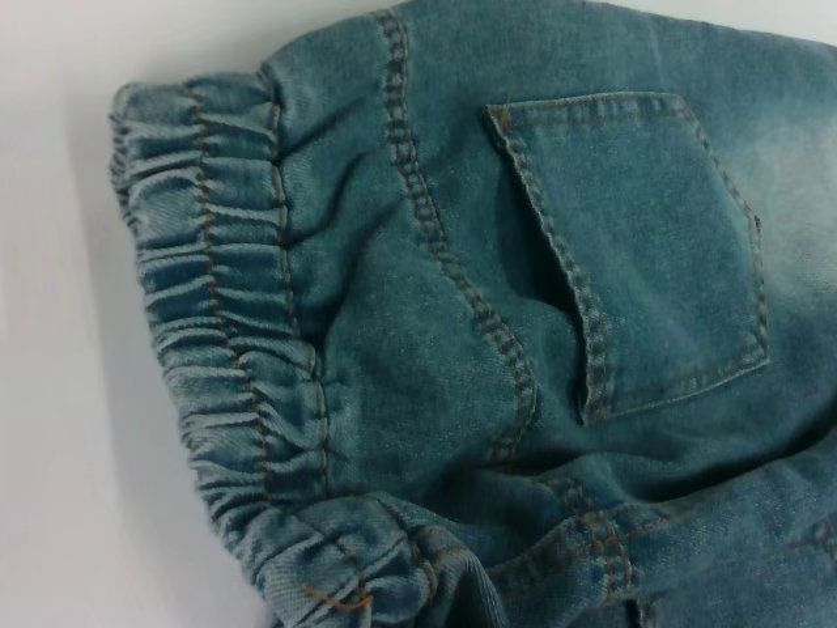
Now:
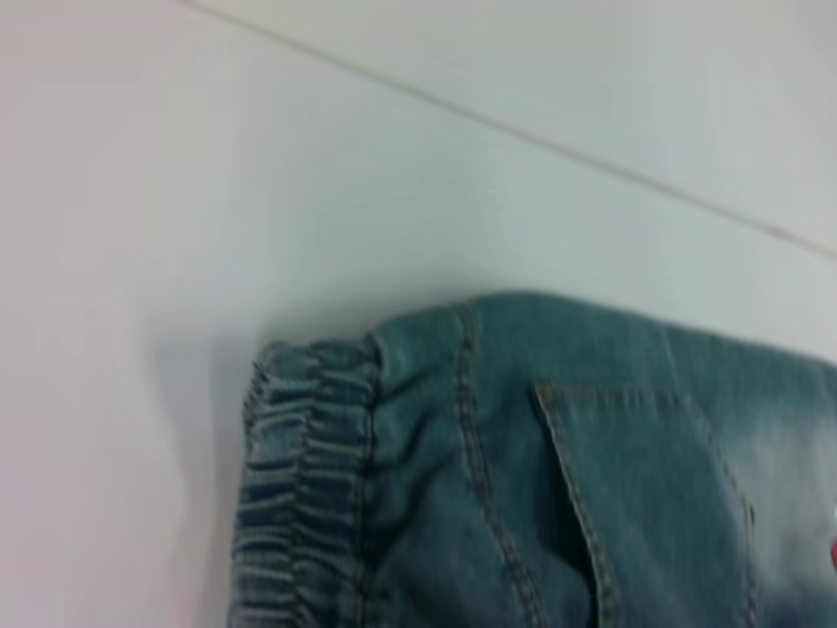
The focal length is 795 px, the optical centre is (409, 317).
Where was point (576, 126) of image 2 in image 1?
out of view
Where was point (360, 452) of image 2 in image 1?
[276, 217]
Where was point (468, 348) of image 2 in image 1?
[399, 72]
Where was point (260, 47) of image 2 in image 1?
out of view
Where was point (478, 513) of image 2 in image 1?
[434, 269]
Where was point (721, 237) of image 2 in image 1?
out of view
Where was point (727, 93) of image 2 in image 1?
out of view
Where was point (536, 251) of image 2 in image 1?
out of view
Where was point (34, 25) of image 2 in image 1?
out of view
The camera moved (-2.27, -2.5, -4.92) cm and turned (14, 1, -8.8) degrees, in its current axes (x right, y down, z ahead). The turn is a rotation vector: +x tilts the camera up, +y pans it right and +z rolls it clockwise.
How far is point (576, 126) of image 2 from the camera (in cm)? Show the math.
In image 1: out of view, so can't triangulate
Estimated depth ≈ 42.7 cm
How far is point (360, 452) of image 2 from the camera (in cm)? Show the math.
In image 1: (276, 217)
Lens distortion: small
Without the rotation = (276, 217) rotated by (-14, -1, 8.8) degrees = (264, 391)
Disparity in x = 264 − 360 = -96 px
Pixels from centre = 264 − 409 = -145 px
Depth = (focal length × move right − pixels from centre × move ahead) / disparity = (795 × (-2.27) − (-145) × (-4.92)) / (-96) = (-1804.65 − 713.4) / (-96) = -2518.05 / (-96) = 26.2 cm
